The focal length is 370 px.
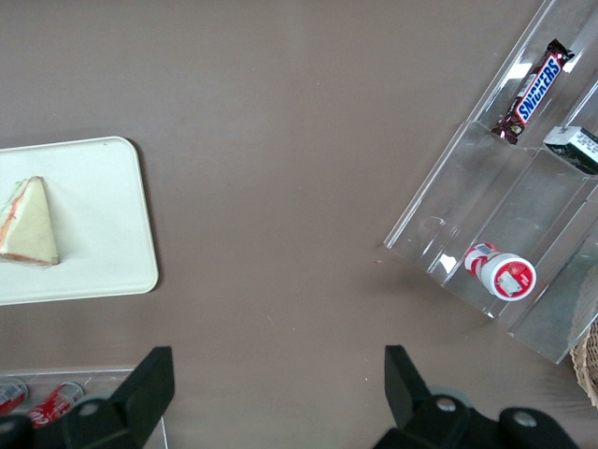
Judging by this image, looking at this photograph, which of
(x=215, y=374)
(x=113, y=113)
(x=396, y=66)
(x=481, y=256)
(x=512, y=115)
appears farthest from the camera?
(x=215, y=374)

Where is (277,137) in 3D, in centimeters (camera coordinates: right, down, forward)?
(-4.2, -13.1, 57.5)

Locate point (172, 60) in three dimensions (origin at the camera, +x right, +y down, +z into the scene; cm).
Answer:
(-20.1, -24.5, 56.7)

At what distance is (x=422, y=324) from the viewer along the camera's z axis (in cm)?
61.1

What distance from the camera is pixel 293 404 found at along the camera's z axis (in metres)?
0.651

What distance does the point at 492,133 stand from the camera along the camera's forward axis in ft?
1.763

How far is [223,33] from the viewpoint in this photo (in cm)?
55.5

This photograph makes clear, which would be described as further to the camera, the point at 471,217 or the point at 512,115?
the point at 471,217

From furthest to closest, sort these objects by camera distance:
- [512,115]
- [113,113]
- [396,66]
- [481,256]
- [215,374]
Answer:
[215,374], [113,113], [396,66], [512,115], [481,256]

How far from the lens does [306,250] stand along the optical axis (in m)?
0.603

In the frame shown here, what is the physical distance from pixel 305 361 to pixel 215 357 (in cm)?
15.7

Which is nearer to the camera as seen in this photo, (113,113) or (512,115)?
(512,115)

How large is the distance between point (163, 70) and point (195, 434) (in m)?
0.627

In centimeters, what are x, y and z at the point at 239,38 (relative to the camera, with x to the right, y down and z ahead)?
(-9.7, -27.2, 55.5)

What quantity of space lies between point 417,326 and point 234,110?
455 mm

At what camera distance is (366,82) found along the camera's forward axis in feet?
1.816

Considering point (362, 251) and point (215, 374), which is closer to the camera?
point (362, 251)

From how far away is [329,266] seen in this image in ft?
1.985

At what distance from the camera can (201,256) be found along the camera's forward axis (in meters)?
0.616

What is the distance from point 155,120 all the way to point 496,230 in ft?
1.824

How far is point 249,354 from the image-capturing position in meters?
0.641

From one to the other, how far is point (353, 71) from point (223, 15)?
0.686 ft

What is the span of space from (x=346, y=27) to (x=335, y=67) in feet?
0.185
